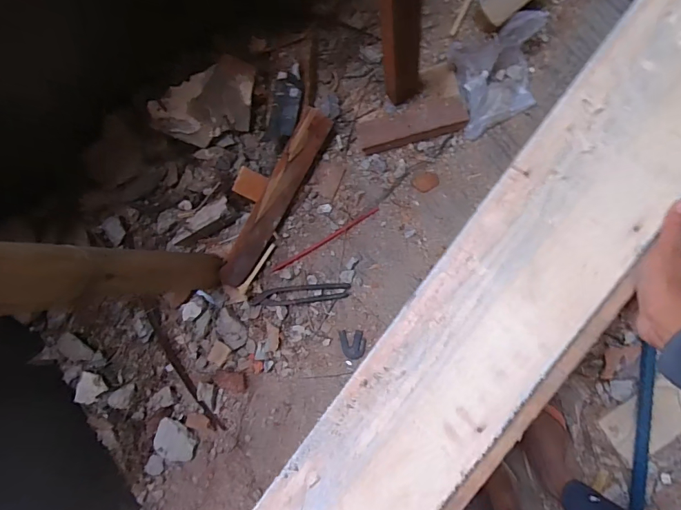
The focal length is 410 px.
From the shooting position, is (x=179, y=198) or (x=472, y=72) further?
(x=179, y=198)

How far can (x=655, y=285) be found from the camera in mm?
375

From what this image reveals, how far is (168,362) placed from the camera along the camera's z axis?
90.1cm

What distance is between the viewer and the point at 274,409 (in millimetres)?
864

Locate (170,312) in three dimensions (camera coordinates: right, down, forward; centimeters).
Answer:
(-37.2, 12.6, 89.2)

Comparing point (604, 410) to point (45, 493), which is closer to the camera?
point (604, 410)

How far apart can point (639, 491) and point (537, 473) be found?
0.190m

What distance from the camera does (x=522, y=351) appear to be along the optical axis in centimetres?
41.4

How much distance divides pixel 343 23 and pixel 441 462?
82.3 cm

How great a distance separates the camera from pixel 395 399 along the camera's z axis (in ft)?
1.415

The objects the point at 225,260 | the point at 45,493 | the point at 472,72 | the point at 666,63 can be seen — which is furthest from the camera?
the point at 45,493

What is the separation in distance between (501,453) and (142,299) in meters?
0.772

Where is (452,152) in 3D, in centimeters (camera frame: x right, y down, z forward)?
(22.6, -20.6, 81.9)

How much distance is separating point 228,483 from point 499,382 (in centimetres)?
70.5

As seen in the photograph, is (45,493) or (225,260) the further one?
(45,493)

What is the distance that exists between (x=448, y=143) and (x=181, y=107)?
55.2cm

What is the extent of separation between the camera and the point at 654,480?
2.476 feet

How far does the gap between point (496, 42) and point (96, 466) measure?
149.7 centimetres

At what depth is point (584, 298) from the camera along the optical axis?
1.339 ft

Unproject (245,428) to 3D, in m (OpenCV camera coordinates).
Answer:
(-0.204, 0.371, 0.872)

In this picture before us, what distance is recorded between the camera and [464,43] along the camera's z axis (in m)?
0.811

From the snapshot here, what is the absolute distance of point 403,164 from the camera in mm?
840

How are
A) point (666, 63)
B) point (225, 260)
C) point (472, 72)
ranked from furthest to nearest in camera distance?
point (225, 260)
point (472, 72)
point (666, 63)
